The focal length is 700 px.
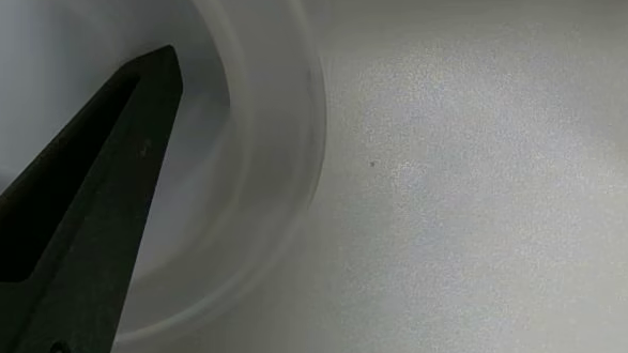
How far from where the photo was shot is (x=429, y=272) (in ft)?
0.576

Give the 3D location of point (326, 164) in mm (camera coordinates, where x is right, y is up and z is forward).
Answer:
(3, 3, 161)

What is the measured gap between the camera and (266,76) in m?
0.129

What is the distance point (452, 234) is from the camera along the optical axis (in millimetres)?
169

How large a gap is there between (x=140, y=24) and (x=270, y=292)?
8.1cm

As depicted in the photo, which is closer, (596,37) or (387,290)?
(596,37)

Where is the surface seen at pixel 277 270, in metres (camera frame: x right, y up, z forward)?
(-0.009, -0.023, 0.178)

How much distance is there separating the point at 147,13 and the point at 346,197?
2.51 inches

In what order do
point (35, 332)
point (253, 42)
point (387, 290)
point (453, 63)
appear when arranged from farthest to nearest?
1. point (387, 290)
2. point (453, 63)
3. point (253, 42)
4. point (35, 332)

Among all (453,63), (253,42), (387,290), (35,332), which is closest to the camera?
(35,332)

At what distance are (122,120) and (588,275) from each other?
125 mm

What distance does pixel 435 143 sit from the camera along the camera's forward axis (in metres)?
0.156

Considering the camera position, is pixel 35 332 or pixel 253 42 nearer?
pixel 35 332

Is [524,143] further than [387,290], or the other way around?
[387,290]

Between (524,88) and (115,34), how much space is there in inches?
3.34

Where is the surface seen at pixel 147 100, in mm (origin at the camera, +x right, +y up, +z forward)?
(-25, 12, 109)

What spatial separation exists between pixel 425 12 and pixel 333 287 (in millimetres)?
75

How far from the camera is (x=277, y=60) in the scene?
128mm

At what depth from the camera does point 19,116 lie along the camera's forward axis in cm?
13.8

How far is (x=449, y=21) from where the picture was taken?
141 millimetres

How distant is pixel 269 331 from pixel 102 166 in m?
0.105

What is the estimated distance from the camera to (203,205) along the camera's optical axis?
14.7 centimetres

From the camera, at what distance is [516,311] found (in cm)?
18.1
